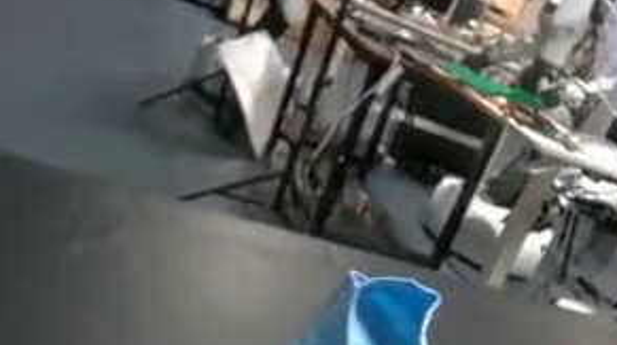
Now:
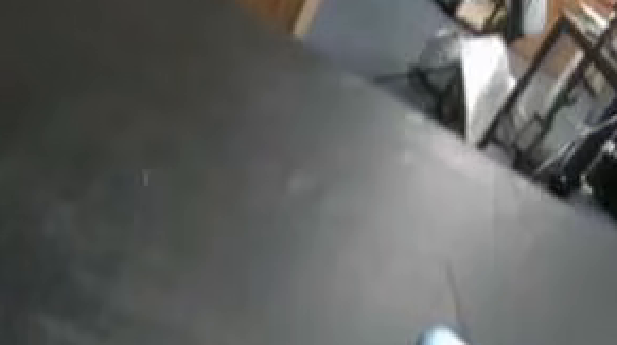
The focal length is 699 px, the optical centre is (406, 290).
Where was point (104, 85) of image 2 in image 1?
out of view
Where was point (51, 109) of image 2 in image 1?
out of view
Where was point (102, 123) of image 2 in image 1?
out of view
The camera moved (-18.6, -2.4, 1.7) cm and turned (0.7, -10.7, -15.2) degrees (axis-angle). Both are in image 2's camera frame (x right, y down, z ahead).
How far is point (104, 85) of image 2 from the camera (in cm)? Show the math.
Match in image 1: out of view, so can't triangulate
Depth ~ 34.0 cm
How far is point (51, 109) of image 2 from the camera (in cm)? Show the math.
Match in image 1: out of view, so can't triangulate
Depth ~ 30.1 cm
